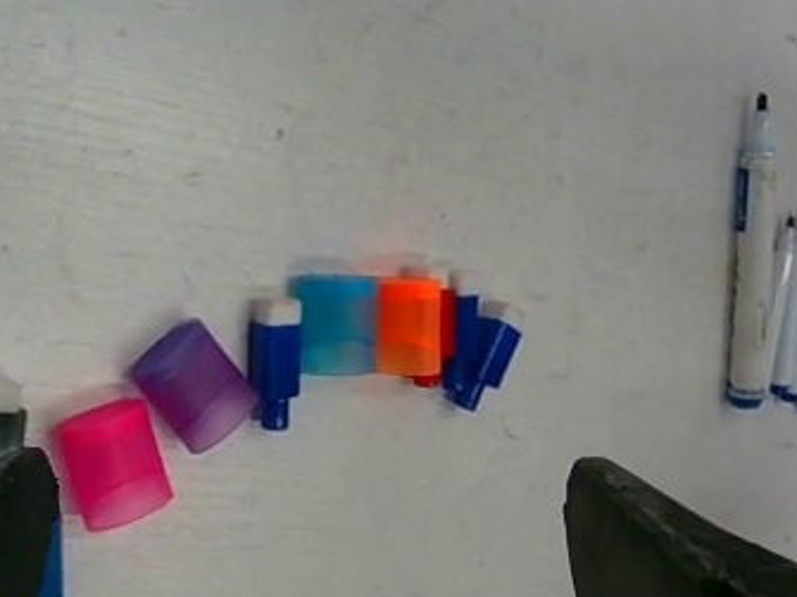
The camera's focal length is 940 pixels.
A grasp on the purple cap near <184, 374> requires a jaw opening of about 0.033 metres.
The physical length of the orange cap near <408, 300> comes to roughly 0.032 metres.
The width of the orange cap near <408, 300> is 0.020 metres.
